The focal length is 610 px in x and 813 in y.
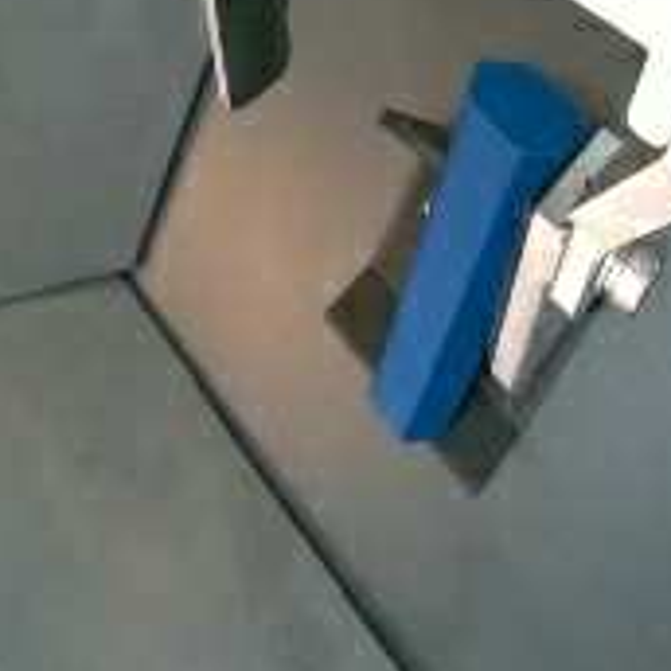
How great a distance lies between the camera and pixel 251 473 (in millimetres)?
448

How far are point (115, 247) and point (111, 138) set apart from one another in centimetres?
6.9

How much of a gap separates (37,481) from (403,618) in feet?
0.901

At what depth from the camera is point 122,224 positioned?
0.482 metres

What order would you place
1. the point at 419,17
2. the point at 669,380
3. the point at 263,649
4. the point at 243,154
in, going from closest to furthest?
the point at 669,380, the point at 419,17, the point at 263,649, the point at 243,154

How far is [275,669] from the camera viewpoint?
0.403 m

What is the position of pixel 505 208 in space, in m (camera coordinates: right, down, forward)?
(0.065, -0.037, 0.232)

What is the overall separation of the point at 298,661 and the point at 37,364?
268mm

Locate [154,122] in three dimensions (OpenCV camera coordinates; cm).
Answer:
(-13.5, -11.9, 45.1)

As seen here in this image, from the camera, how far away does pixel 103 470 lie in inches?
17.76

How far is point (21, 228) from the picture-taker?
476 millimetres

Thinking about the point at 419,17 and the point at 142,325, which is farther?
the point at 142,325

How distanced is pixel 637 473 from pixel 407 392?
0.425 feet

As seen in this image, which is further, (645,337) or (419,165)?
(419,165)

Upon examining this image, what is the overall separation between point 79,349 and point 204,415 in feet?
0.371

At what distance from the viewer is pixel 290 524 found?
0.434 m

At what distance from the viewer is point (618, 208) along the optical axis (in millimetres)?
96

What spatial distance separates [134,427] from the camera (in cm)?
46.2

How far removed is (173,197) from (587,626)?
363 mm

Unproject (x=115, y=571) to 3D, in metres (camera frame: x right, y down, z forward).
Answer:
(-0.153, 0.123, 0.427)

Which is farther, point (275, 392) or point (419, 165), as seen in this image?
point (275, 392)

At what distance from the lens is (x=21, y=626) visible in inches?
16.40

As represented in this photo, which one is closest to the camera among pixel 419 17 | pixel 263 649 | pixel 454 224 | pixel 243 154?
pixel 454 224
